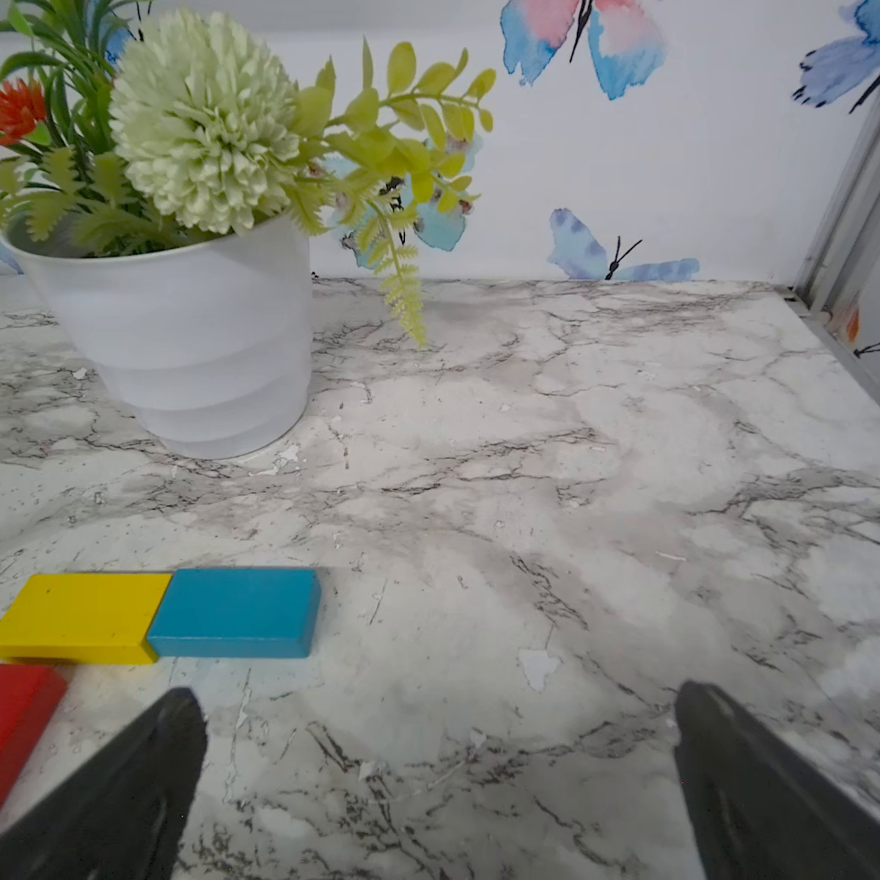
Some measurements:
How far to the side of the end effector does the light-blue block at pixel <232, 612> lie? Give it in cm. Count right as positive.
-7.8
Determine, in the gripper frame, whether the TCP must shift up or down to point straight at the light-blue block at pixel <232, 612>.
down
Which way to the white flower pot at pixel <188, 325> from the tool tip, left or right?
left
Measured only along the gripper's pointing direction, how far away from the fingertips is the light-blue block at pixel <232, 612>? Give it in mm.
80
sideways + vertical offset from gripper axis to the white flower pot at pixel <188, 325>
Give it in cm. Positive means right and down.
[-10.2, -3.5]
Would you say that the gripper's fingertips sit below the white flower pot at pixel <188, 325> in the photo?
yes
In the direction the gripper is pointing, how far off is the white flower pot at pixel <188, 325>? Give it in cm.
14.0
